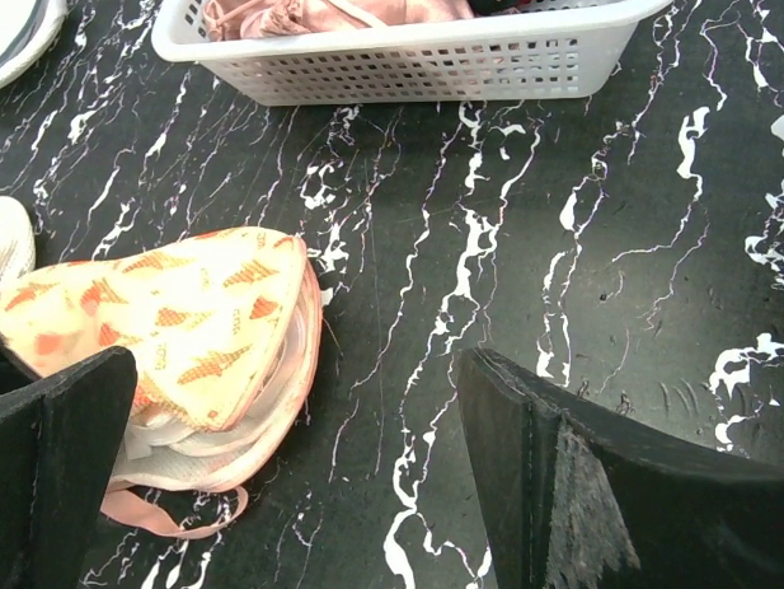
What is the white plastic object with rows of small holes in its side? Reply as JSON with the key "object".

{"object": "basket"}

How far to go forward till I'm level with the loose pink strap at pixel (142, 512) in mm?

About 44 mm.

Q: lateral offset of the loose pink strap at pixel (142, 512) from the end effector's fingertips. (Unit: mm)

That's 114 mm left.

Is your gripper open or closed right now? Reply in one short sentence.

My gripper is open.

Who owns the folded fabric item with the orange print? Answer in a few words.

Can't tell from the photo.

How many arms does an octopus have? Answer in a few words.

Eight arms.

